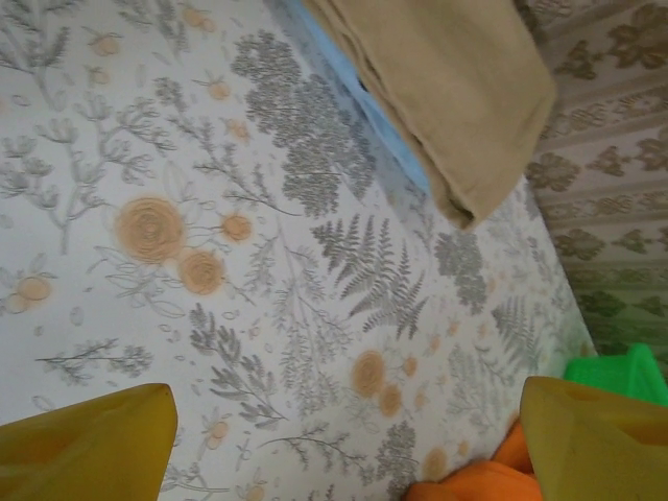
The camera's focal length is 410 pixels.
Would the orange fabric located at <502, 479> mostly fit inside a crop of the image's left half? no
Relative to the orange fabric located at <502, 479>, is the camera's pointing error a leftward one? yes
